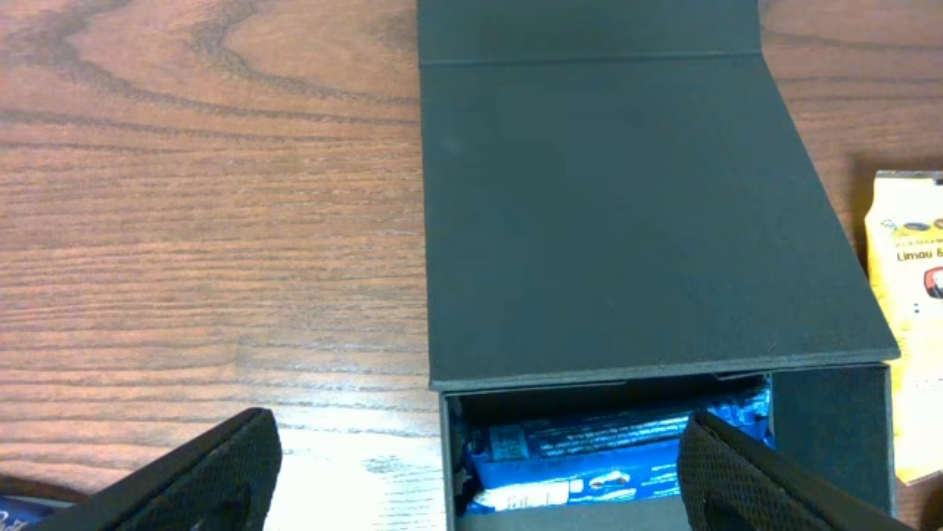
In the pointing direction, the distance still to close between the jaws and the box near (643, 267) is 12.2 centimetres.
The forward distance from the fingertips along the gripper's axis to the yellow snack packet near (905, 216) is 17.8 centimetres.
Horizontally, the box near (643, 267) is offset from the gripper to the right.
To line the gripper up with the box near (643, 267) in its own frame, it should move 7.6 centimetres right and 2.3 centimetres down.
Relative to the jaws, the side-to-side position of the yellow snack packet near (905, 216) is 23.9 centimetres right.
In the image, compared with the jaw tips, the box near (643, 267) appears higher.
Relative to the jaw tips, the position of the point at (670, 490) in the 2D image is lower.
